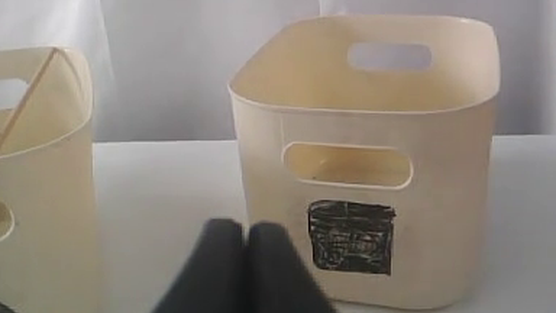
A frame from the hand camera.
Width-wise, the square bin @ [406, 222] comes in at 16 cm.
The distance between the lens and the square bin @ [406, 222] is 45 cm.
